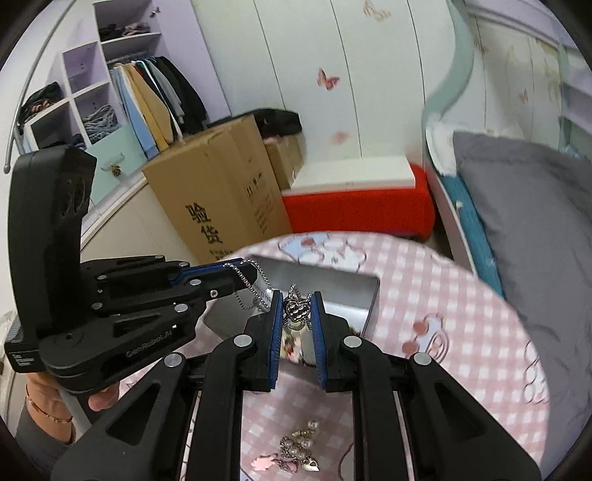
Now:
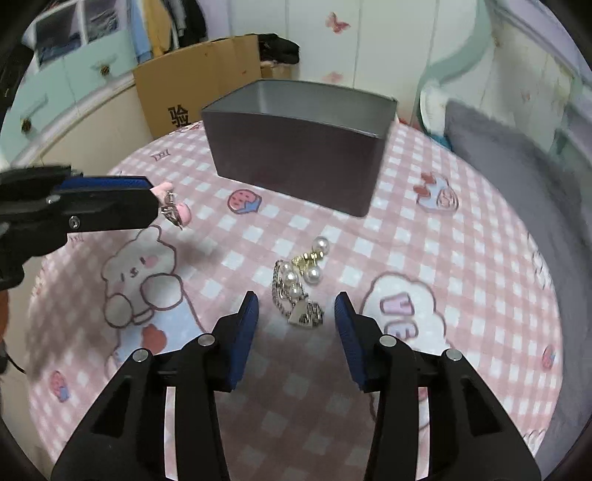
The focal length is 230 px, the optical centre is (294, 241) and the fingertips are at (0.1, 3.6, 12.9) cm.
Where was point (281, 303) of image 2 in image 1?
[286, 464]
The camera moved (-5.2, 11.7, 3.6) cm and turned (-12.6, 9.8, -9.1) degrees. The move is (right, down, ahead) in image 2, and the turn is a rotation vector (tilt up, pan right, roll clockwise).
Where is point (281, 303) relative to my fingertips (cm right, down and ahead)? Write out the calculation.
In image 1: (286, 464)
Lens distortion: too large to triangulate
Depth by eye ≈ 12.5 cm
Right of the camera ≈ -0.8 cm
Down from the camera ≈ 3.5 cm
Offset = (right, down, depth) - fingertips = (-0.8, 3.5, 12.5) - (0.1, 3.6, 12.9) = (-0.9, -0.1, -0.4) cm
If I closed now, would that point be between the fingertips? yes
